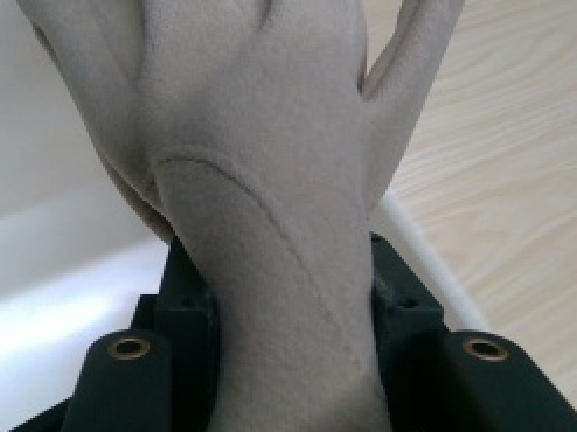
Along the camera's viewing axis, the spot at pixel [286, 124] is 93 mm out.
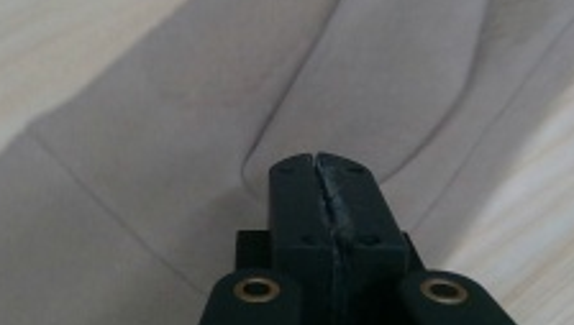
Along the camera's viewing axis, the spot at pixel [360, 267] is 77 mm out.
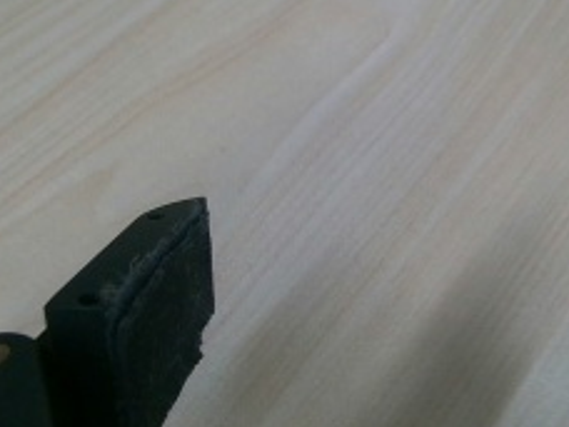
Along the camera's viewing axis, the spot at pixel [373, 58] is 154 mm out.
